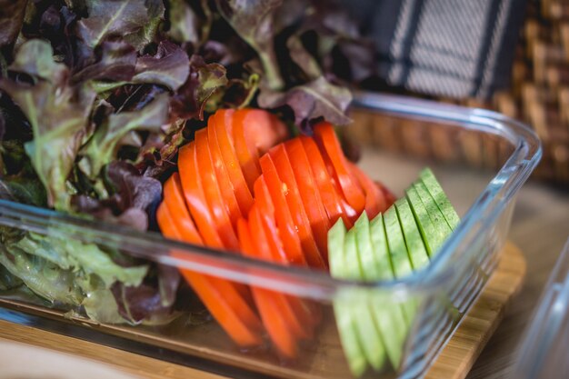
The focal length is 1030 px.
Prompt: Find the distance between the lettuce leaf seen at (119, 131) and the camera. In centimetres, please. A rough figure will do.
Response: ~31 centimetres

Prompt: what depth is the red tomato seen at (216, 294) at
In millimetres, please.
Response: ~299 millimetres

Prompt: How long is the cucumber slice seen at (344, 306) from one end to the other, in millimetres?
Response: ~43 millimetres

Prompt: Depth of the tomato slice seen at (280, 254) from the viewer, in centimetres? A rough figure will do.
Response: ~31 centimetres

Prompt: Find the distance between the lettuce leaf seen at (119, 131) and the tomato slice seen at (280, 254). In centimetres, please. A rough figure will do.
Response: ~6 centimetres

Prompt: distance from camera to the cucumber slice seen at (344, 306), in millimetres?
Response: ~279 millimetres

